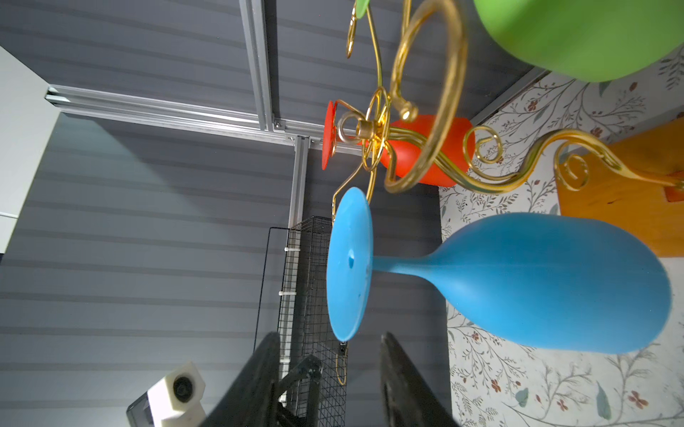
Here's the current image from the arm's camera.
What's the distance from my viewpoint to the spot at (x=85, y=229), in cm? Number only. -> 50.8
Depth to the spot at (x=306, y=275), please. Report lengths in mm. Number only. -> 550
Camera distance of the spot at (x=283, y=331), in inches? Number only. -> 20.0
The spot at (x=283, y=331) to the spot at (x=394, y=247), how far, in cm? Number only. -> 32.5
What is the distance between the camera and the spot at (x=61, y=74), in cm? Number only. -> 50.2
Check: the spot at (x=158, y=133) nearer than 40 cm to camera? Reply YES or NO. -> NO.
